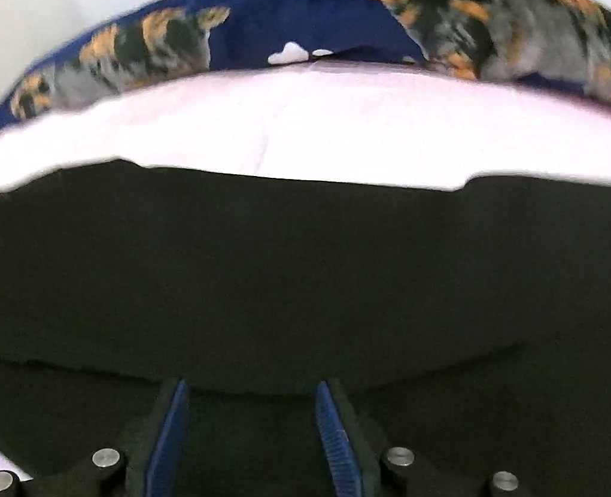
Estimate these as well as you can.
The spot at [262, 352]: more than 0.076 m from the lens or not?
yes
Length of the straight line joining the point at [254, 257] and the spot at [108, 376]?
I'd say 0.109 m.
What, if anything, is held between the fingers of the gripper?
Nothing is visibly held between the gripper's fingers.
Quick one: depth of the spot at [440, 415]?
0.149 m or so.
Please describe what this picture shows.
A two-fingered gripper with blue inner pads is positioned over a piece of black fabric lying on a pale pink surface, with a patterned navy blue fabric behind it.
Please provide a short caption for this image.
Black fabric before an open gripper
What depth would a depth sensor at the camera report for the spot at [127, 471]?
I'd estimate 0.062 m.
